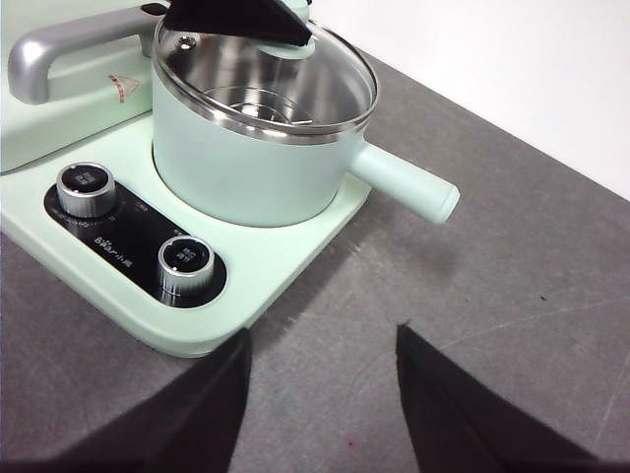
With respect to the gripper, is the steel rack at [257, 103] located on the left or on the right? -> Left
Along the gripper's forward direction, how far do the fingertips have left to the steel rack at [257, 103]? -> 0.276 metres
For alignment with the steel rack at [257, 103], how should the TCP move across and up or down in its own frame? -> 0.054 metres left and 0.040 metres up
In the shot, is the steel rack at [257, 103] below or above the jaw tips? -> Above
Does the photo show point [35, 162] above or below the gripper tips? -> Above
